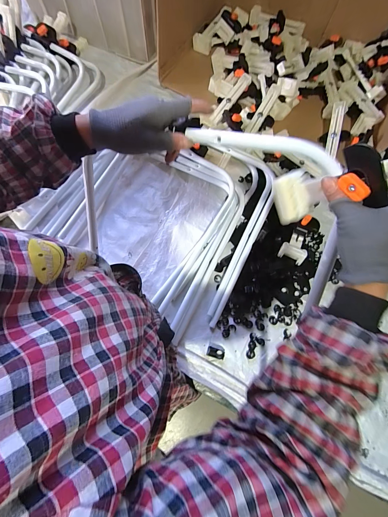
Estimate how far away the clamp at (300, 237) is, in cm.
65.8
